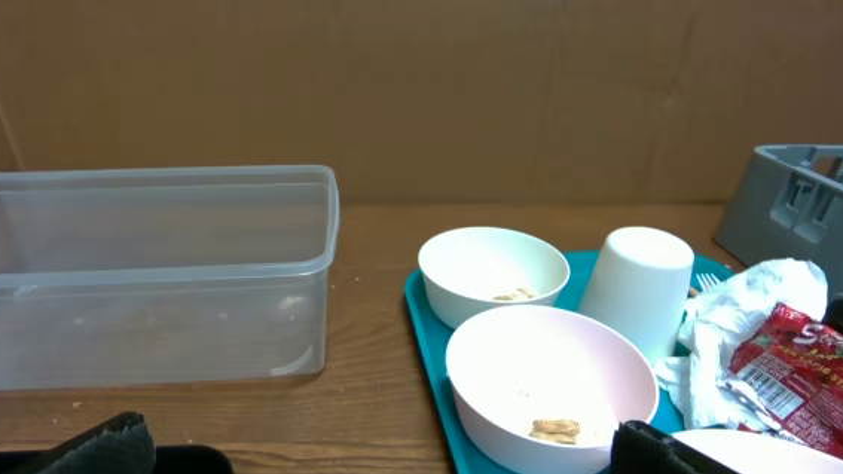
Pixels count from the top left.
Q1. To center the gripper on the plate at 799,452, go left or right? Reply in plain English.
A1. In this image, the plate at 799,452 sits on the gripper's right.

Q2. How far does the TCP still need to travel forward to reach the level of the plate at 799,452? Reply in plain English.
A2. The plate at 799,452 lies ahead of the gripper tips, along the gripper axis, by 11 cm.

